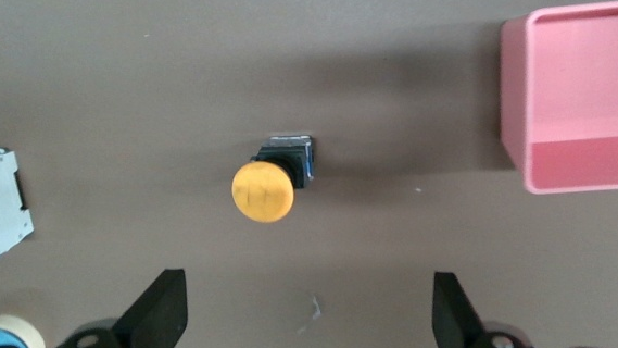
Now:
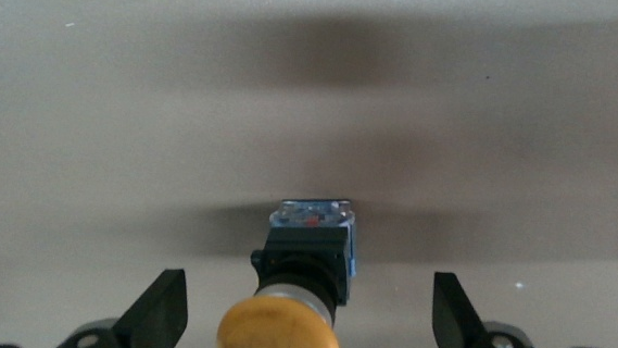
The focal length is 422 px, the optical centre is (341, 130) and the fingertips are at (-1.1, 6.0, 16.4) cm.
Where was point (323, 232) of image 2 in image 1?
[291, 147]
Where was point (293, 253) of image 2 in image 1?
[273, 154]
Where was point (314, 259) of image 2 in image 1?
[284, 157]
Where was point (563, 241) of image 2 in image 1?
[441, 159]
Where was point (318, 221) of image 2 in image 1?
[289, 143]
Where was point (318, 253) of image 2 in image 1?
[287, 155]
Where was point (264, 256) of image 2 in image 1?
[257, 157]
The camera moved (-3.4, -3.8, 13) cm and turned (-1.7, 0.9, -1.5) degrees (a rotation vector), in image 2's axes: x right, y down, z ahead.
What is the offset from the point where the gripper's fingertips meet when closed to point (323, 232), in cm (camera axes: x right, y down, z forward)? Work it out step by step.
Match in image 1: (291, 147)
Lens distortion: small
Without the rotation = (291, 147) rotated by (1.7, -0.9, 1.5) degrees = (284, 133)
Parallax in y = 133 - 232 = -99 px
Pixels from centre = 133 - 130 = 3 px
Depth = (focal length × move down - pixels from centre × move ahead) / parallax = (422 × (-3.8) - 3 × 13) / (-99) = (-1603.6 - 39) / (-99) = -1642.6 / (-99) = 16.6 cm
Right of the camera = (x - centre x) × depth / focal length = (323 - 341) × 16.6 / 422 = -0.7 cm
Down from the camera = (y - centre y) × depth / focal length = (232 - 130) × 16.6 / 422 = 4.0 cm
From the fingertips = (right, down, depth) - fingertips = (-0.7, 4.0, 16.6) - (-1.1, 6.0, 16.4) = (0.4, -2.0, 0.2) cm
Would closing now pinch that exact spot? no
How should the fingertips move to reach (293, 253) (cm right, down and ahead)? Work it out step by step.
Match in image 1: (273, 154)
Lens distortion: small
Without the rotation = (273, 154) rotated by (1.7, -0.9, 1.5) degrees = (266, 140)
Parallax in y = 140 - 253 = -113 px
Pixels from centre = 140 - 130 = 10 px
Depth = (focal length × move down - pixels from centre × move ahead) / parallax = (422 × (-3.8) - 10 × 13) / (-113) = (-1603.6 - 130) / (-113) = -1733.6 / (-113) = 15.3 cm
Right of the camera = (x - centre x) × depth / focal length = (293 - 341) × 15.3 / 422 = -1.7 cm
Down from the camera = (y - centre y) × depth / focal length = (253 - 130) × 15.3 / 422 = 4.5 cm
From the fingertips = (right, down, depth) - fingertips = (-1.7, 4.5, 15.3) - (-1.1, 6.0, 16.4) = (-0.6, -1.5, -1.1) cm
Would closing now pinch that exact spot? maybe
